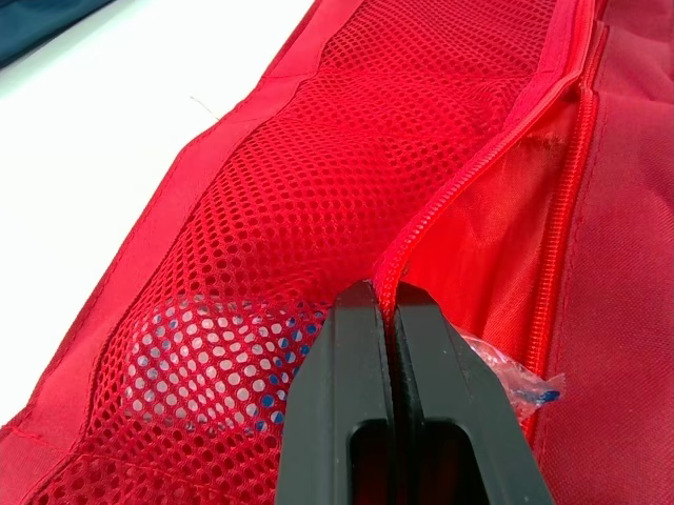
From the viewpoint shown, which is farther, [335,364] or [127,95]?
[127,95]

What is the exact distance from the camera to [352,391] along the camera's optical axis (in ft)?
0.197

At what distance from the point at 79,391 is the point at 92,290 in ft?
0.184

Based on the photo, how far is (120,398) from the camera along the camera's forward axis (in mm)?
95

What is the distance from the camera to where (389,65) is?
0.159 meters

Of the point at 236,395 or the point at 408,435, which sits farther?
the point at 236,395

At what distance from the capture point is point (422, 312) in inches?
2.90

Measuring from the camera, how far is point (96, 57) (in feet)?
0.811

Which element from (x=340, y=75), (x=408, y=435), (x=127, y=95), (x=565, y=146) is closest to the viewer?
(x=408, y=435)

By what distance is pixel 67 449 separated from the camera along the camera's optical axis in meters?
0.092

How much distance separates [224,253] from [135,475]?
53 millimetres

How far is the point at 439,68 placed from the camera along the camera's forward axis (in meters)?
0.152

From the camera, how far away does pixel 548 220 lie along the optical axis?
117mm

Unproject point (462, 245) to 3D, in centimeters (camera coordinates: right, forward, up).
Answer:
(3.4, 11.4, 0.2)

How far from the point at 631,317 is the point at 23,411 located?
0.521 feet

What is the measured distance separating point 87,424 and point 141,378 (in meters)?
0.017

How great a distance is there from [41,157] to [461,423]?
0.751 ft

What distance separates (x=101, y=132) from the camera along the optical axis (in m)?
0.205

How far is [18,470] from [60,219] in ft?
0.367

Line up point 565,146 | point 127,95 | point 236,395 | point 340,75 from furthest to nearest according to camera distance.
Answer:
point 127,95 → point 340,75 → point 565,146 → point 236,395

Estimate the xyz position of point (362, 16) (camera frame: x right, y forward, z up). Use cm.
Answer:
(1.1, 18.2, 10.5)

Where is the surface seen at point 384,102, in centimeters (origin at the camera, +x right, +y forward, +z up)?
(1.6, 14.6, 5.3)

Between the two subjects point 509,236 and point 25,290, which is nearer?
point 509,236
